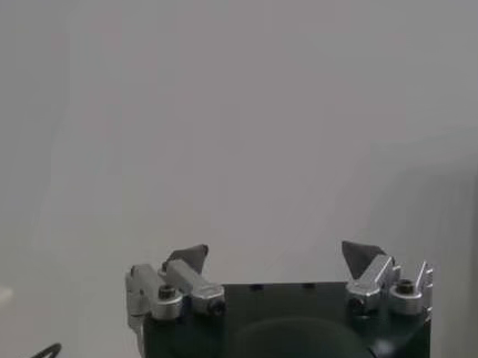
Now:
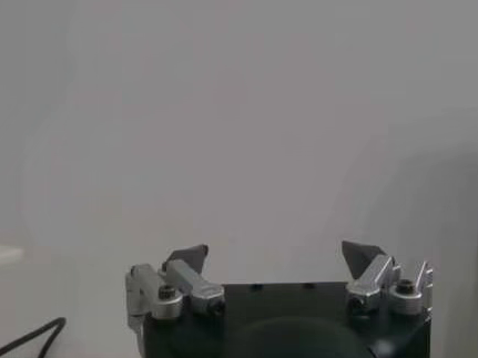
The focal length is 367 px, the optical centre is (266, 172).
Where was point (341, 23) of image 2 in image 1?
[330, 46]
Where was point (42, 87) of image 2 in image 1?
[37, 114]
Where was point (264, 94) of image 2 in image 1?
[256, 117]
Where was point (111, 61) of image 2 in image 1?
[105, 87]
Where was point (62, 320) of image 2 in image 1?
[57, 347]
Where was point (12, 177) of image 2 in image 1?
[7, 204]
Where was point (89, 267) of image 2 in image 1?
[83, 292]
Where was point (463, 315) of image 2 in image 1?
[458, 331]
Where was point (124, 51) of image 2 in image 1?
[118, 77]
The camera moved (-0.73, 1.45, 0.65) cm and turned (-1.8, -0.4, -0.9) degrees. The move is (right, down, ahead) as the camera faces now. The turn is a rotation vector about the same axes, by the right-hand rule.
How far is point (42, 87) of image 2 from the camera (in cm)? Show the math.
In image 1: (37, 114)
Lens distortion: small
With the camera's turn undone = (37, 114) rotated by (1.8, 0.4, 0.9) degrees = (40, 99)
Shift in y = 99 - 87 = 12 px
Pixels from centre = 99 - 172 = -73 px
Depth = (focal length * move down - pixels from centre * move ahead) / shift = (367 * 1.45 - (-73) * 0.65) / 12 = (532.15 - (-47.45)) / 12 = 579.6 / 12 = 48.3 cm
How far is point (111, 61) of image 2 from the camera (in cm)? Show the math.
In image 1: (105, 87)
Lens distortion: small
With the camera's turn undone = (105, 87) rotated by (1.8, 0.4, 0.9) degrees = (108, 73)
Shift in y = 73 - 61 = 12 px
Pixels from centre = 73 - 172 = -99 px
Depth = (focal length * move down - pixels from centre * move ahead) / shift = (367 * 1.45 - (-99) * 0.65) / 12 = (532.15 - (-64.35)) / 12 = 596.5 / 12 = 49.7 cm
